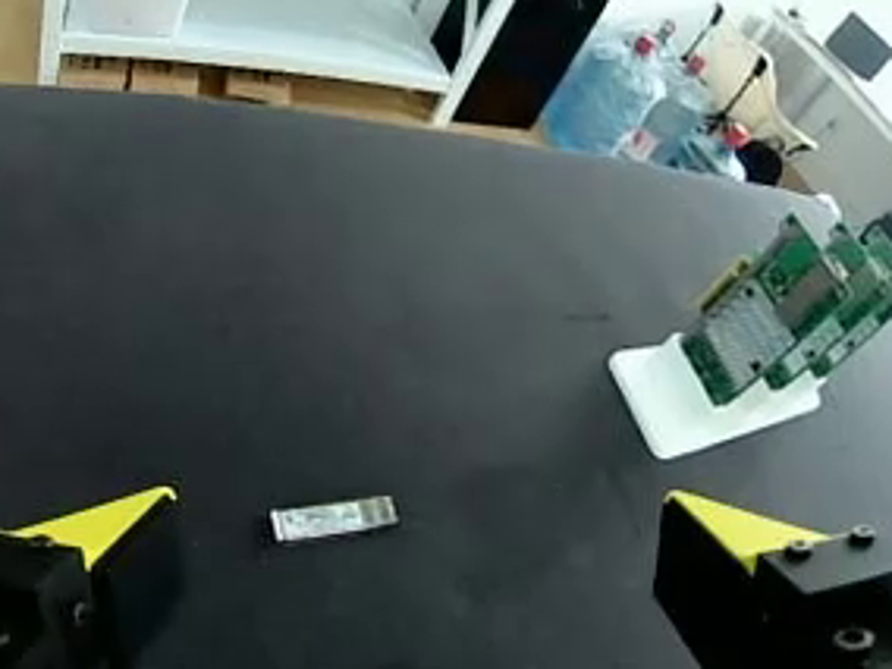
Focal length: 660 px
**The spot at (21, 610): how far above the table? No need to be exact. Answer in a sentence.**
It's 187 millimetres up.

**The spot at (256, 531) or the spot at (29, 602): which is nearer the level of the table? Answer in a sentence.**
The spot at (256, 531) is lower.

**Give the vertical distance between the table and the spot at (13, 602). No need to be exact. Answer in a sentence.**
It's 187 millimetres up.

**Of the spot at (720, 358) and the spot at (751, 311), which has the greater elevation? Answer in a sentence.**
It's the spot at (751, 311).

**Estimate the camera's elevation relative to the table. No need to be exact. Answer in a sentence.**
The camera is at 270 millimetres.

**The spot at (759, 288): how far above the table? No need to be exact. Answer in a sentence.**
It's 104 millimetres up.

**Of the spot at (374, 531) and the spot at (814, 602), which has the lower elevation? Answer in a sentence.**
It's the spot at (374, 531).

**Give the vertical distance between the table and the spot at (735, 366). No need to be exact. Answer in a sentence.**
Its height is 61 millimetres.

